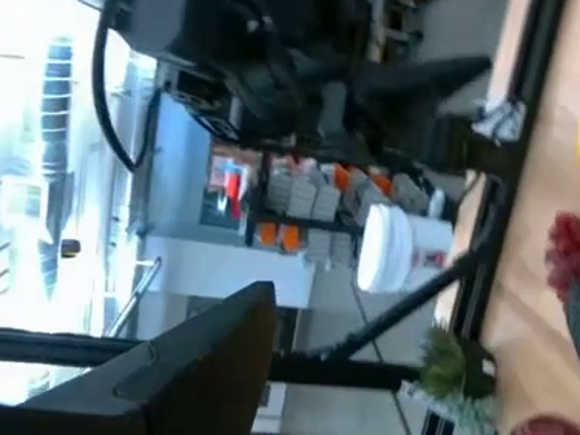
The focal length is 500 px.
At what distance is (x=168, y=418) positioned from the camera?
0.215 ft

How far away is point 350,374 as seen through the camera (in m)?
0.74

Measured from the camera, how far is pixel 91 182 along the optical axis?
473.7cm

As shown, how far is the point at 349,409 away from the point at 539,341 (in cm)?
411.7

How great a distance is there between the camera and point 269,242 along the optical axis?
2813mm

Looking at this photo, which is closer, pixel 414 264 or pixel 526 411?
pixel 526 411

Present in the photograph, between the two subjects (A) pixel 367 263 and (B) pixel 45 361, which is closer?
(B) pixel 45 361

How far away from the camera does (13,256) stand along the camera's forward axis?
397.6 centimetres

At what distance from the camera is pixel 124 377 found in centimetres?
6.8

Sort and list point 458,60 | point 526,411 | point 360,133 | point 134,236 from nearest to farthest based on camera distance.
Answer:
point 458,60
point 360,133
point 526,411
point 134,236

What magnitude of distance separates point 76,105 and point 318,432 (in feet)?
12.39

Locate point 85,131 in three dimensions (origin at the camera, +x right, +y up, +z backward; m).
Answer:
(-1.652, 0.707, -4.415)

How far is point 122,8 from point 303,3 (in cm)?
11.7

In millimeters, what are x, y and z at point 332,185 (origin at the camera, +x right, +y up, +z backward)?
(244, 176, -2777)

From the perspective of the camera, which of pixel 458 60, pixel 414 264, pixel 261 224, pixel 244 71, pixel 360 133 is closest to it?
pixel 458 60

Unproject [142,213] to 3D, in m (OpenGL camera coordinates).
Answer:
(-1.490, 0.041, -5.475)

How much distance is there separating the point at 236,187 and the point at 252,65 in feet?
9.77

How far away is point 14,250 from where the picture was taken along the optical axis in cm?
397.4

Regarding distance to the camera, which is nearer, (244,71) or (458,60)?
(458,60)

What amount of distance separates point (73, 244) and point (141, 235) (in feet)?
3.16

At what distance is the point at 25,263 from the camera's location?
3.98 m

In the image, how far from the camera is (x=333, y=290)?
5.47 m

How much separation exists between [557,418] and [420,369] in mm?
232
